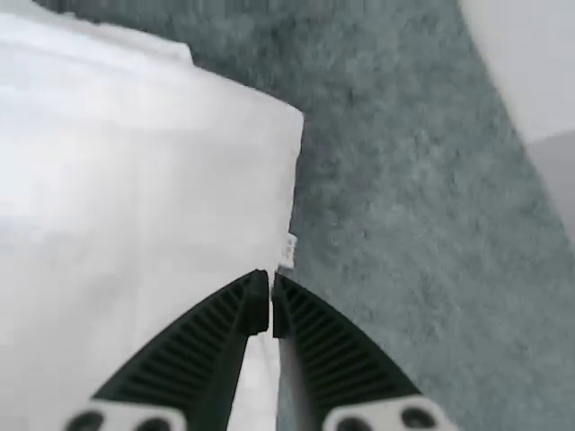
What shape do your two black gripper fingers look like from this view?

Roughly triangular, tapering to tips

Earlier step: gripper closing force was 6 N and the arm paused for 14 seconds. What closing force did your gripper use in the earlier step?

My gripper used a closing force of 6 N.

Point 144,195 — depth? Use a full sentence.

The depth at point 144,195 is 15.9 centimetres.

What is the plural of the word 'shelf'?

The plural of 'shelf' is 'shelves'.

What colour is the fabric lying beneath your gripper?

The fabric is white.

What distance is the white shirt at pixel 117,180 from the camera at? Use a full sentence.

The depth at the white shirt at pixel 117,180 is 15.6 centimetres.

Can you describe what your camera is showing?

A pair of black gripper fingers is poised over a piece of white cloth with a small tag at its edge, lying on a mottled grey-green surface.

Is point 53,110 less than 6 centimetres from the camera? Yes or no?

no

